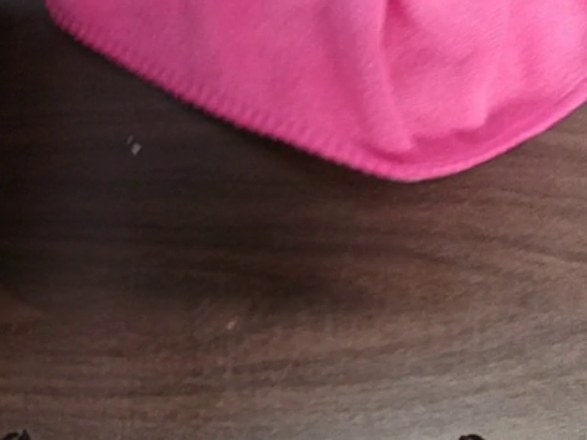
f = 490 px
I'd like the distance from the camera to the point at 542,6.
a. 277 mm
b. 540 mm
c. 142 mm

c

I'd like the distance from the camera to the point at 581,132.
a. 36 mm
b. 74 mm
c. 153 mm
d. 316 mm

c

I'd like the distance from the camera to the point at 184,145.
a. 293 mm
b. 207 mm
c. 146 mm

c

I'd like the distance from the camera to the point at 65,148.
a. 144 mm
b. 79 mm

a

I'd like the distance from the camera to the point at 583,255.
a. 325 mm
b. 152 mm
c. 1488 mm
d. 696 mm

b

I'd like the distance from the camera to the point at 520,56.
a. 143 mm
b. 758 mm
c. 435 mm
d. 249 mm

a

